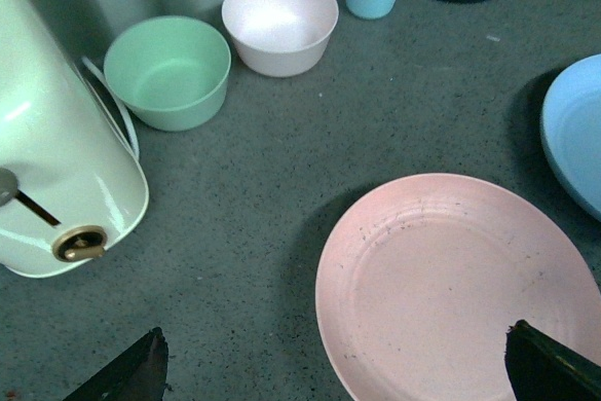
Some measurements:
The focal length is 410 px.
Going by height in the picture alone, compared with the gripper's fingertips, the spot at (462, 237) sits higher.
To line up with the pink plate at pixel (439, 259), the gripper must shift right.
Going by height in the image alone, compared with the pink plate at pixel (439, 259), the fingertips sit lower.
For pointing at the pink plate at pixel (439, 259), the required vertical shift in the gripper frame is down.
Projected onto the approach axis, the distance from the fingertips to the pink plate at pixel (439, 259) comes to 8.5 in.
